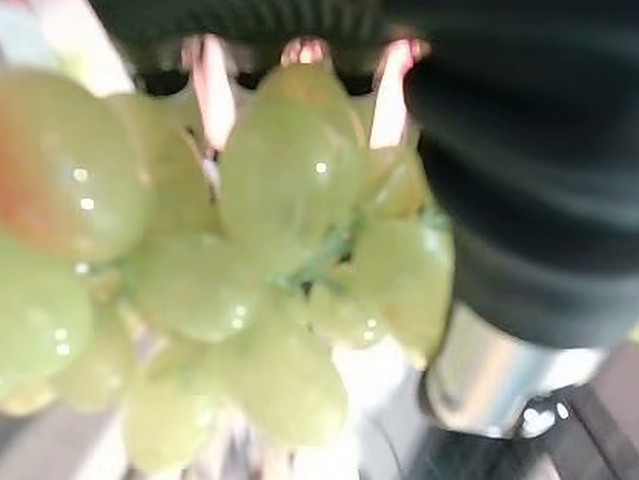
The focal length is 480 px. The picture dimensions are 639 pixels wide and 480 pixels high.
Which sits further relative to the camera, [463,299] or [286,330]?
[286,330]

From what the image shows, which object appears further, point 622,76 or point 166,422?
point 166,422

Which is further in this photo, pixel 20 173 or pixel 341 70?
pixel 341 70

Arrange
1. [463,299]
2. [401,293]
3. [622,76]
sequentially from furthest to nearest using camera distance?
[401,293] > [463,299] > [622,76]

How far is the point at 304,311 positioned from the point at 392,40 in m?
0.052

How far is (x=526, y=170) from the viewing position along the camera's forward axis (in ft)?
0.172

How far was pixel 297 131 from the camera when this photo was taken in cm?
8.1

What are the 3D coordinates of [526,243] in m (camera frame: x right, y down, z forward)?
(0.023, 0.001, 0.056)

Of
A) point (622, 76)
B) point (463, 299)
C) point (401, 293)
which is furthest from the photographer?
point (401, 293)

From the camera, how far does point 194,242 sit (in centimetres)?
8.6

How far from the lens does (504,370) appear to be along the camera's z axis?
0.073m

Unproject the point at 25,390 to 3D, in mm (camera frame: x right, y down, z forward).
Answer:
(-55, 28, 86)

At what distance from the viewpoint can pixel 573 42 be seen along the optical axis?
4.5 centimetres

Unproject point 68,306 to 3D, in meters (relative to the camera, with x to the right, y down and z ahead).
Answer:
(-0.041, 0.011, 0.076)

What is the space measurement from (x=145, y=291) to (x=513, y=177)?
0.066 m

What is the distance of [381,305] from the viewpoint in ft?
0.325

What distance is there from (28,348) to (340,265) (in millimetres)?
61

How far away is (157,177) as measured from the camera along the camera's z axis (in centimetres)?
8.4

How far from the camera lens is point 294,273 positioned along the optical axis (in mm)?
91

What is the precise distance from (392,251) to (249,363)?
36 mm

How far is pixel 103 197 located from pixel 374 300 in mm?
56

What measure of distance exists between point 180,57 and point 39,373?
0.189 feet

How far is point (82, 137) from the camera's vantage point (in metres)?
0.063
